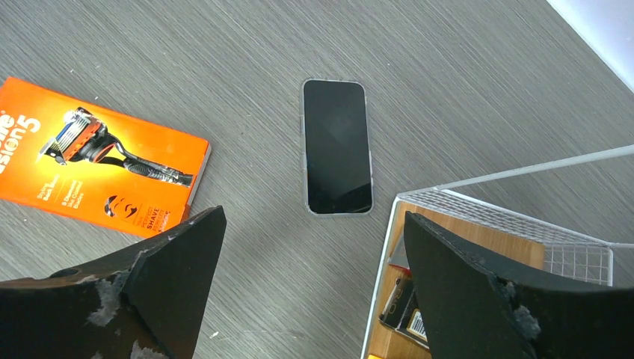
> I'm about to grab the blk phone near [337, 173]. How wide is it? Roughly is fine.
Best guess: 70 millimeters.
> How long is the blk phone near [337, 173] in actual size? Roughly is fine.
It's 145 millimeters long.
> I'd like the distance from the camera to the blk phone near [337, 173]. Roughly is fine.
I'd estimate 338 millimeters.
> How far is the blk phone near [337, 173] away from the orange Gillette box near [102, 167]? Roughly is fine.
217 millimeters or so.
